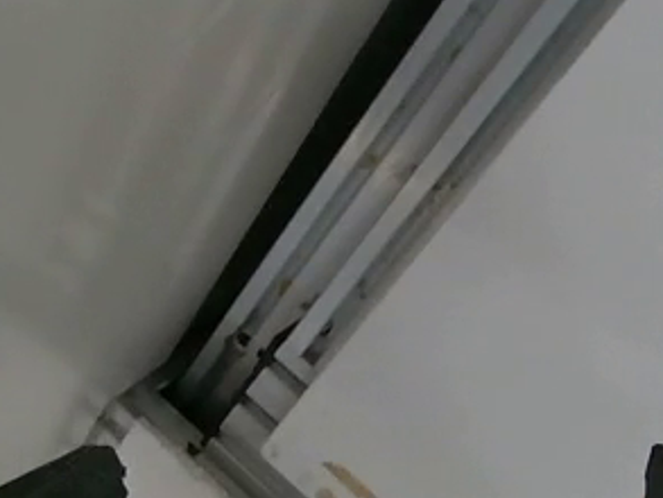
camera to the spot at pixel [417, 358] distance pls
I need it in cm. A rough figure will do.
around 39 cm

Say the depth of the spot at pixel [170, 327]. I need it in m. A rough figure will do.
around 0.48 m

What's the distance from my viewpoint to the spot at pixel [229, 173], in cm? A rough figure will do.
around 41 cm

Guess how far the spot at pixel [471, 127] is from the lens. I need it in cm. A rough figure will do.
around 36 cm

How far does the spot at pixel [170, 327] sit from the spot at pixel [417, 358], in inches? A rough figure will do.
around 6 in

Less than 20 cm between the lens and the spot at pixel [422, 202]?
nope

